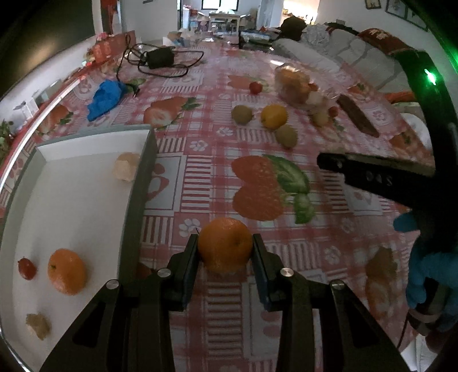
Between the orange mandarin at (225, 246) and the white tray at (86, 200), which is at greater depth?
the white tray
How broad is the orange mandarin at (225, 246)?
33 millimetres
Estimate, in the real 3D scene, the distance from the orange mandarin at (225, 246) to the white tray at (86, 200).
146 millimetres
